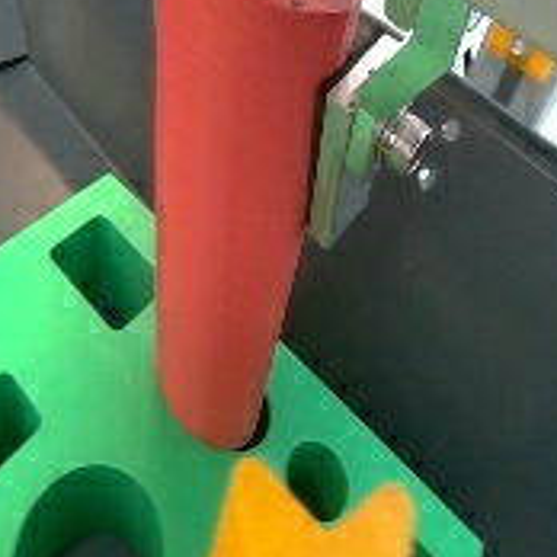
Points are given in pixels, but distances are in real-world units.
> How far apart, point to point, are the point at (484, 72) and the point at (353, 372)?
The direct distance between the point at (484, 72) and the point at (353, 372) works out to 13.6 cm.
> What's the range from the camera to the point at (353, 372)?
The camera sees the point at (353, 372) at a depth of 27.6 cm.
> I'd like the distance from the camera to the point at (193, 395).
The distance between the lens and the point at (193, 395) is 18.4 cm.
